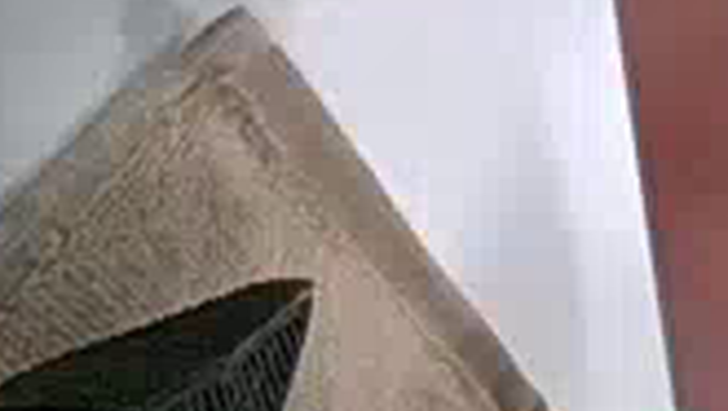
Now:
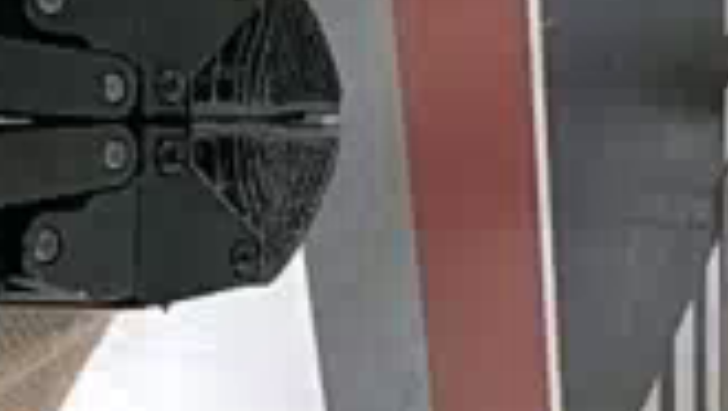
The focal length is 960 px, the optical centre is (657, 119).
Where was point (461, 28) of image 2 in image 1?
[684, 9]
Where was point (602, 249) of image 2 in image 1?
out of view
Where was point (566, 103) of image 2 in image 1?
out of view
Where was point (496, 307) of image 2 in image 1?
out of view
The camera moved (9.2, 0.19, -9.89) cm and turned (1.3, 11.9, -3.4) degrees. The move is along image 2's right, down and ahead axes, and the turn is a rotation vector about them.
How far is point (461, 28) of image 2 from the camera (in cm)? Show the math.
In image 1: (684, 9)
Lens distortion: small
With the camera's turn undone = (684, 9) rotated by (-1.3, -11.9, 3.4) degrees = (489, 25)
Disparity in x = 489 − 461 = 28 px
Pixels from centre = 489 − 657 = -168 px
Depth = (focal length × move right − pixels from centre × move ahead) ÷ disparity = (960 × 9.2 − (-168) × (-9.89)) ÷ 28 = (8832 − 1661.52) ÷ 28 = 7170.48 ÷ 28 = 256.1 cm
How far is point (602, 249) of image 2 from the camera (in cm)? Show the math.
In image 1: out of view, so can't triangulate
Estimated depth ≈ 395.5 cm
